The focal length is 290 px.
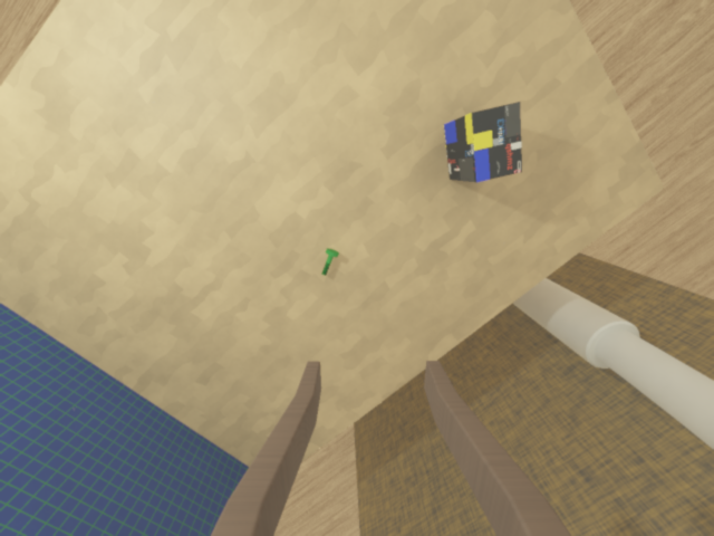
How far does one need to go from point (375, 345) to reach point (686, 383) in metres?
0.391

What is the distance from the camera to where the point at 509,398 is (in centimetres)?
65.4

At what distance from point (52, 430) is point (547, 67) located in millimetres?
771

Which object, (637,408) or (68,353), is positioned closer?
(68,353)

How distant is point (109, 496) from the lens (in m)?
0.373

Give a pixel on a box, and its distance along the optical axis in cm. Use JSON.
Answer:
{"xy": [484, 144], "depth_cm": 31.0}

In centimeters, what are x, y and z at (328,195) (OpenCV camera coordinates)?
(-3.9, -9.8, 40.1)

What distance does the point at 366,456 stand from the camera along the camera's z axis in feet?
2.699

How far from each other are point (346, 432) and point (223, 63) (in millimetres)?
1454

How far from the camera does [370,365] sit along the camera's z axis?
0.493 m

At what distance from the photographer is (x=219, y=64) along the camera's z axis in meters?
0.347

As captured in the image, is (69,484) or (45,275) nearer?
(69,484)

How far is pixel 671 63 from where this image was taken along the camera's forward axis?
0.964 meters

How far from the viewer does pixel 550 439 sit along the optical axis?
1.779 ft

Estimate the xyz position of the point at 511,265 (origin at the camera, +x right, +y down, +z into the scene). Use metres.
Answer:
(0.235, -0.004, 0.449)

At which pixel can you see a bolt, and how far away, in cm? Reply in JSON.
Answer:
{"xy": [329, 259], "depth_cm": 41.6}

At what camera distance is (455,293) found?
45.9 cm

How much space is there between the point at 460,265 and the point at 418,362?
178 millimetres

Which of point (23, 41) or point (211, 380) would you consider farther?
point (23, 41)
